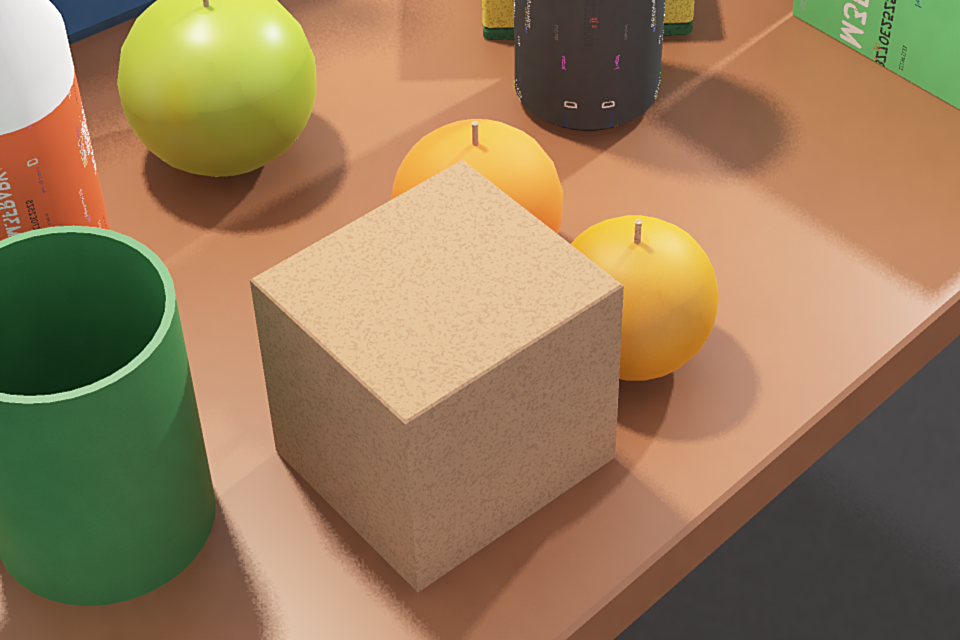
Checking: how far is the box @ <441, 369> from my camera right now? Give it in centimetres. Roughly is fine.
Answer:
59
Which of the two, the surface at <413, 481> or the surface at <821, 310>, is further from the camera?
Answer:
surface at <821, 310>
How far back from the lens is the surface at <14, 552>? Give it in centimetres. Roughly is fine.
Answer:
63
I need to know which is nearer the camera, the surface at <771, 595> or the surface at <392, 239>.
Answer:
surface at <392, 239>
camera to the surface at <534, 30> distance pls
Give it in centimetres. Roughly is fine.
Answer:
77
i need the depth for the surface at <313, 527>
Give it in centimetres. Roughly is fine.
Answer:
66
I'm wondering how far the box @ <441, 369> is from the surface at <771, 595>. Give it in centimetres. Roughly is fine.
Answer:
114
